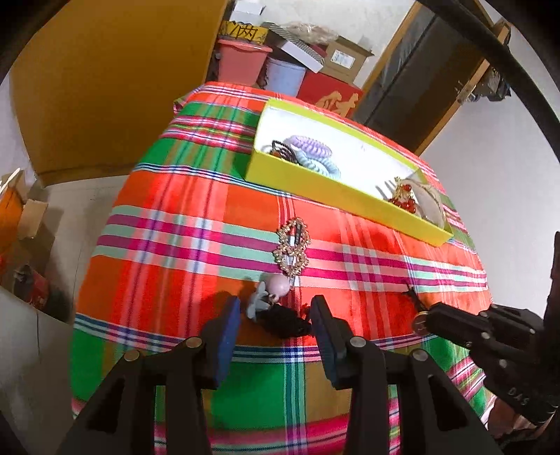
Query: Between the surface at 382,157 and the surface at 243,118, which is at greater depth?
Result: The surface at 382,157.
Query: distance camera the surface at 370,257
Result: Approximately 18.7 cm.
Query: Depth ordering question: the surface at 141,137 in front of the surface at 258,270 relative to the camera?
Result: No.
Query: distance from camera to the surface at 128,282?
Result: Approximately 10.8 cm.
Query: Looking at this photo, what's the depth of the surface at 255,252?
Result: Approximately 15.1 cm.
